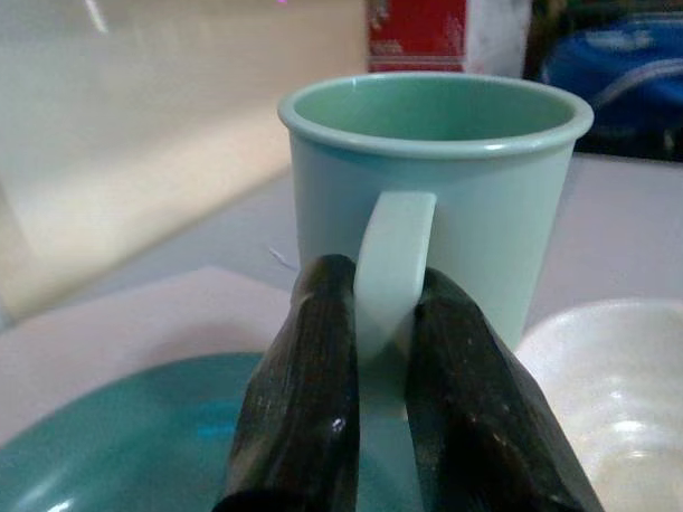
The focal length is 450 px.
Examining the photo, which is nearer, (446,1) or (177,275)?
(177,275)

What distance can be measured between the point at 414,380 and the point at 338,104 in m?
0.107

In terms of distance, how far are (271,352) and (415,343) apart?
23 mm

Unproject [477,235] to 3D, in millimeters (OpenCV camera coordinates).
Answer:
(29, -4, 98)

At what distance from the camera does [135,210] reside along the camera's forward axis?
0.394 m

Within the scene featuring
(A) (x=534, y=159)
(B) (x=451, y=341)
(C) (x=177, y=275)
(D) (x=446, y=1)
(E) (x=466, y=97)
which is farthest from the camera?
(D) (x=446, y=1)

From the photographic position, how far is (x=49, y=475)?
0.639 ft

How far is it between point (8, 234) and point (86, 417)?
180 mm

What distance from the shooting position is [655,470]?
0.640 ft

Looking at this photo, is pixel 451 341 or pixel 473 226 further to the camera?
pixel 473 226

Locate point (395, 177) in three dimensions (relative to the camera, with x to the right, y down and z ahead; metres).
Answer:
(0.011, -0.016, 0.091)

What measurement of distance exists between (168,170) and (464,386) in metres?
0.405

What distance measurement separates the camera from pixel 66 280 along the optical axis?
355mm

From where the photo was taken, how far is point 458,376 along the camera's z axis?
61 millimetres

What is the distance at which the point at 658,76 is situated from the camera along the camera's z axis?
1.722 feet

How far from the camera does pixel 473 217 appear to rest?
0.311ft

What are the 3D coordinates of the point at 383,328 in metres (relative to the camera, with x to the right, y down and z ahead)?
(0.007, 0.012, 0.075)

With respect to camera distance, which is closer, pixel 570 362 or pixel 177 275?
pixel 570 362

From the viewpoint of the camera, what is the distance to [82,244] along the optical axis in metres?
0.360

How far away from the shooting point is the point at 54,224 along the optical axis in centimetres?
34.0

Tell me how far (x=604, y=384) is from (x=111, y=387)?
0.762 ft

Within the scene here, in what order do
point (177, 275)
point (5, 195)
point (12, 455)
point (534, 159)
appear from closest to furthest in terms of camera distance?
1. point (534, 159)
2. point (12, 455)
3. point (5, 195)
4. point (177, 275)
